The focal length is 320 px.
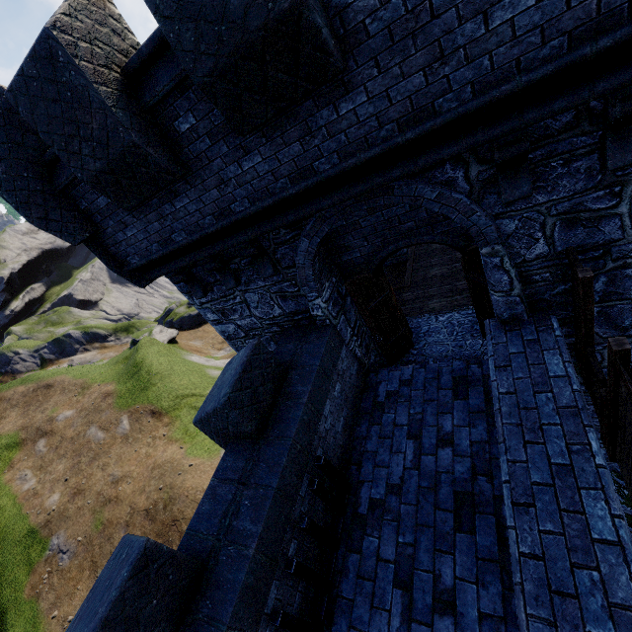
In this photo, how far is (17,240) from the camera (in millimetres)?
59531

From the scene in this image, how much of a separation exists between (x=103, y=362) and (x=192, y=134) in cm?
3978

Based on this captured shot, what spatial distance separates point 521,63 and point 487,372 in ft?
15.3

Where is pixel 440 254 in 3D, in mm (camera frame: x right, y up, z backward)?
(3984, 1968, -10078)

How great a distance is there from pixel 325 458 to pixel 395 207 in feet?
14.4

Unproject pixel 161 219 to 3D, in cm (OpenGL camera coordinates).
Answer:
(-261, 162, -533)

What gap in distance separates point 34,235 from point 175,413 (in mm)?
61920

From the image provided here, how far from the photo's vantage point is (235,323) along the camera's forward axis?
298 inches

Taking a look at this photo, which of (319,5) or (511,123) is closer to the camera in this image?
(319,5)

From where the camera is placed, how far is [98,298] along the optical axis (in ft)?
217

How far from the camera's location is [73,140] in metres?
4.12

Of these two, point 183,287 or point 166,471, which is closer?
point 183,287

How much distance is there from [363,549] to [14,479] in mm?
32476

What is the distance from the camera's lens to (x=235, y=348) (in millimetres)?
8336

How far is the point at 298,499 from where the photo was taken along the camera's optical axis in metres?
4.61

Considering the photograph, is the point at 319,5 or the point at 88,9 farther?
the point at 88,9

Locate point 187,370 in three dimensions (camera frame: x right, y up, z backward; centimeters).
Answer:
(-1246, -530, -3055)

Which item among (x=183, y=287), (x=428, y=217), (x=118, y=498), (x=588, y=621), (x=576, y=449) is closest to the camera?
(x=588, y=621)

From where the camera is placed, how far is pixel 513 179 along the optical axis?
149 inches

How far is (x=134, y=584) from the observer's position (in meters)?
3.23

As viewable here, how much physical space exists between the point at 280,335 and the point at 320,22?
18.4 feet

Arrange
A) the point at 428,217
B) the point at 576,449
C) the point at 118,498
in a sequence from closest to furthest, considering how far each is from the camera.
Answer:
the point at 576,449 → the point at 428,217 → the point at 118,498

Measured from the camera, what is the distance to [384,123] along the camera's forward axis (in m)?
3.46
